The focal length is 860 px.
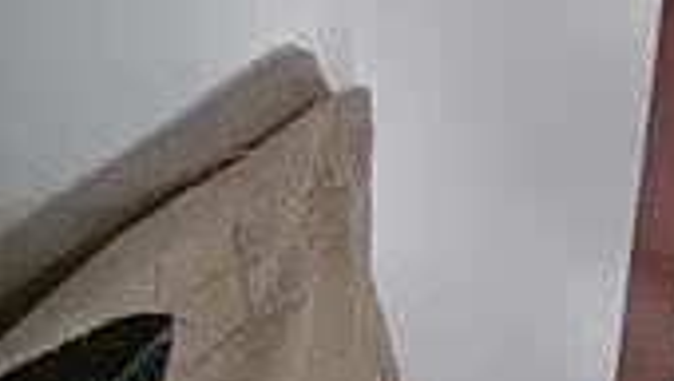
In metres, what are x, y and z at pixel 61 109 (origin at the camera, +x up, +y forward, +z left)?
(0.024, 0.267, 0.077)

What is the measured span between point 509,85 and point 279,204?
0.484 ft

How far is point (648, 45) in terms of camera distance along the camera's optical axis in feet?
1.664

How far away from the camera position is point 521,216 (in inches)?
18.74

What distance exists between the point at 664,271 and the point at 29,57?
330.8cm

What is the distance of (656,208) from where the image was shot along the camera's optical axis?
2.928 meters

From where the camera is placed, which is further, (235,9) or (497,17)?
(497,17)

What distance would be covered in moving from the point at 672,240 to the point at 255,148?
10.448 feet

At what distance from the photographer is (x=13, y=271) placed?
0.914 ft

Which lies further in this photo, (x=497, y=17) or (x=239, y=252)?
(x=497, y=17)

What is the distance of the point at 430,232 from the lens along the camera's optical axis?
418 mm

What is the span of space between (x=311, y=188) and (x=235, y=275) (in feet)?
0.138

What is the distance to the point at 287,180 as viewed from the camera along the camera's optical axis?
329 millimetres

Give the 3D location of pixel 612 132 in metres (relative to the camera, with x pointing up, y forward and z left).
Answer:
(0.035, 0.518, -0.172)

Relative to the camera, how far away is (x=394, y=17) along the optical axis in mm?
343

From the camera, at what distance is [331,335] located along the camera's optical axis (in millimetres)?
387

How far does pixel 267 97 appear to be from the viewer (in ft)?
1.039

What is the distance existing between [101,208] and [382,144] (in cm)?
12.2

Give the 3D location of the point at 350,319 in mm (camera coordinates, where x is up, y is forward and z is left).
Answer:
(-56, 395, -8)

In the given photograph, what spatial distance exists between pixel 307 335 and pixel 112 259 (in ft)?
0.362
